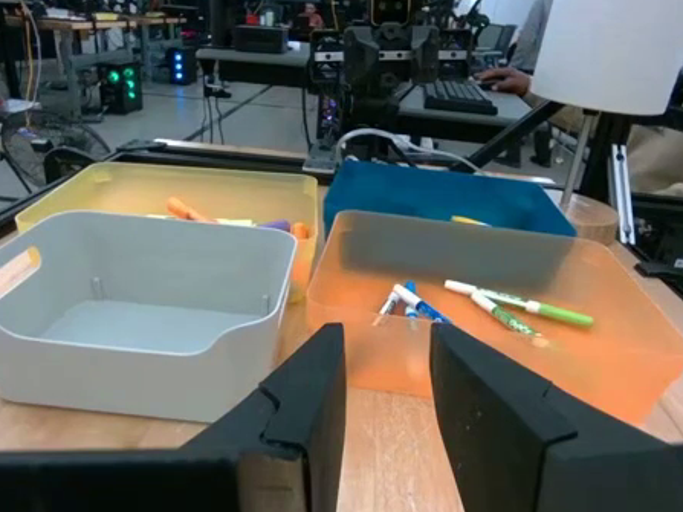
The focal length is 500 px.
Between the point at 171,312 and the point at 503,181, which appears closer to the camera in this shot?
the point at 171,312

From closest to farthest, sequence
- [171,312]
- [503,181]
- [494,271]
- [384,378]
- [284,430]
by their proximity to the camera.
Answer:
[284,430], [384,378], [171,312], [494,271], [503,181]

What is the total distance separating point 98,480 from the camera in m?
0.036

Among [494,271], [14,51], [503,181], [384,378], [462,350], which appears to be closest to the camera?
[462,350]

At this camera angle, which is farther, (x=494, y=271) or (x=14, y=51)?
(x=14, y=51)

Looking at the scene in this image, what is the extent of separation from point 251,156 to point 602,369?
2.115 feet

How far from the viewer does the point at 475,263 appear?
45.9 centimetres

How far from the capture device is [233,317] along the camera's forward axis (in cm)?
40.6

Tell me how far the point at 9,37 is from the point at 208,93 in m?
3.620

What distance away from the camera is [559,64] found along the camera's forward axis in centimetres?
57.3

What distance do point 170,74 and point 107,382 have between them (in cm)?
550.6

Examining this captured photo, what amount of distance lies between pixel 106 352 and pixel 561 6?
59.2 cm

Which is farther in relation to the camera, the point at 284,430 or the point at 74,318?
the point at 74,318

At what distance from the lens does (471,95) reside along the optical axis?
1.159 meters

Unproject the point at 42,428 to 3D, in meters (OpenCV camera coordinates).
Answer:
(-0.179, 0.103, 0.292)

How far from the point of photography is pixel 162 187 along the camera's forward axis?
1.849 ft

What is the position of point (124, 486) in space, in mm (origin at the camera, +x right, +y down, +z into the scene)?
(-16, 17, 36)

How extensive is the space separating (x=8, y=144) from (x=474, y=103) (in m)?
2.438

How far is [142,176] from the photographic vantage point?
55.9 cm

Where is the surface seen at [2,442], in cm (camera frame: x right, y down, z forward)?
(-19.5, 10.7, 28.0)

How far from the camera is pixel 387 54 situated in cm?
55.4

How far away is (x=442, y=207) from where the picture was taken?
58.6 centimetres

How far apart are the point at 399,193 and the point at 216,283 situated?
0.272 meters
